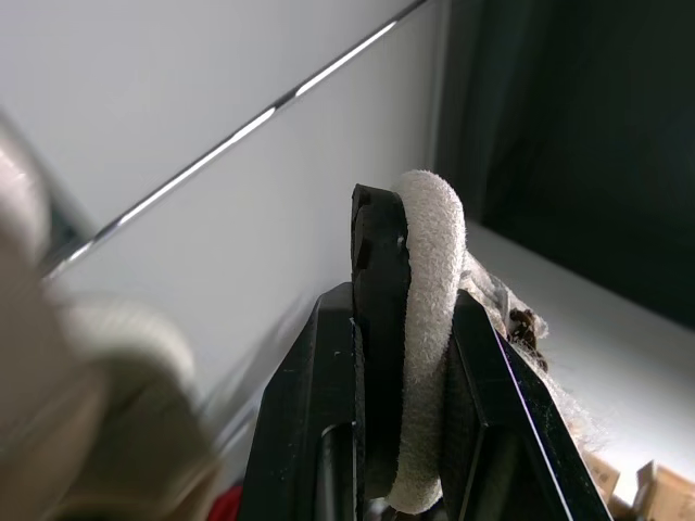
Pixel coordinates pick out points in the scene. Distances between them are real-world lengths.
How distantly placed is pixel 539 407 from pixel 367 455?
0.095 ft

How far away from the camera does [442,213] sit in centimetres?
7.8

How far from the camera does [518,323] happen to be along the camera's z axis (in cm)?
12.2

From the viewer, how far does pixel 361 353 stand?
70mm

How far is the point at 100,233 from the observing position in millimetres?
927

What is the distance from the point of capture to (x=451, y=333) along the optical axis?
7.2 cm

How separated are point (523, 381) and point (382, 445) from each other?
0.083 ft

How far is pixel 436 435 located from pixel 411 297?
0.02m

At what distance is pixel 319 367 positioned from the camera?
62 mm

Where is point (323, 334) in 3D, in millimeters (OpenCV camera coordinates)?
(-5, 11, 68)

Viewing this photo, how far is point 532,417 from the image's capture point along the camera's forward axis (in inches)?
2.43

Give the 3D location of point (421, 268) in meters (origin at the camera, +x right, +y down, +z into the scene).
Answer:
(0.012, 0.001, 0.073)

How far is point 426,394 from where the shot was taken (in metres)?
0.07

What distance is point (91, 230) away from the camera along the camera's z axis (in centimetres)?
90.6

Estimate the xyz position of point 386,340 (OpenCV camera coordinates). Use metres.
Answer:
(0.006, 0.013, 0.072)
